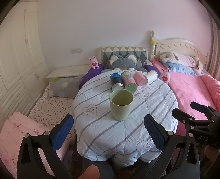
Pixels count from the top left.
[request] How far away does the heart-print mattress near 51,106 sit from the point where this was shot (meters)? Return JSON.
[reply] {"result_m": 0.978}
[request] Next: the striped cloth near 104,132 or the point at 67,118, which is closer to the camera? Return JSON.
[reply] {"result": "point at 67,118"}
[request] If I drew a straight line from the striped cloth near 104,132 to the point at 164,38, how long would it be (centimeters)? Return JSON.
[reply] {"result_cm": 157.3}
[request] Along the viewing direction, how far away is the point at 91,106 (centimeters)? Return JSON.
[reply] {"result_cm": 37.7}
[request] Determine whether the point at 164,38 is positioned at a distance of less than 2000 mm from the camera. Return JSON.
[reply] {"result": true}
